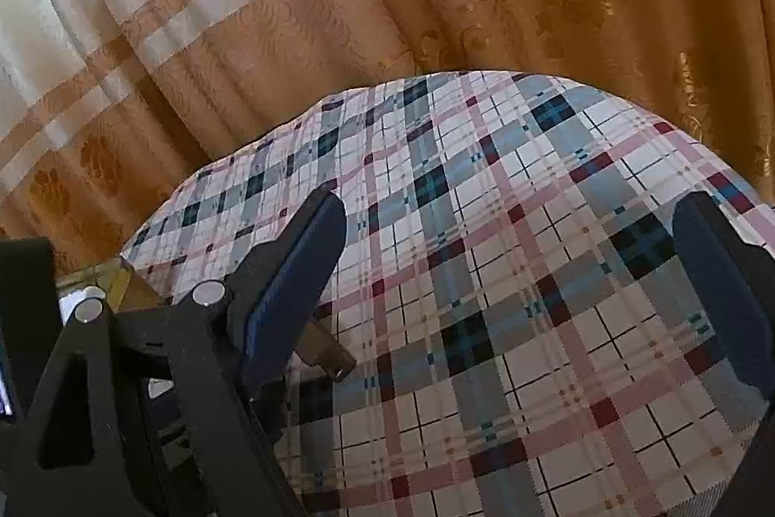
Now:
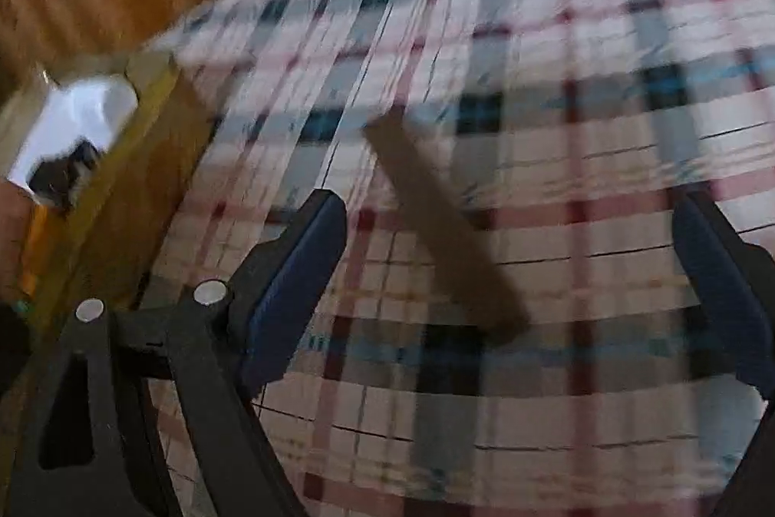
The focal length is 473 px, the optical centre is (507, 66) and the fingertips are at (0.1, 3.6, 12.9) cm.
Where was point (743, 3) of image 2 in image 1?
[489, 100]
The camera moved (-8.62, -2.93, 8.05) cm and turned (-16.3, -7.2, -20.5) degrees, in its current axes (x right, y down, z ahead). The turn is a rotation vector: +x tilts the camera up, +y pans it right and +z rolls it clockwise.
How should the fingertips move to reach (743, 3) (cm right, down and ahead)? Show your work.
In image 1: (489, 100)
Lens distortion: too large to triangulate
Depth by eye ≈ 21.7 cm
Right of the camera ≈ 12.0 cm
Down from the camera ≈ -3.2 cm
From the fingertips = (right, down, depth) - fingertips = (12.0, -3.2, 21.7) - (0.1, 3.6, 12.9) = (11.9, -6.8, 8.8) cm
Would the fingertips close on that exact spot? no
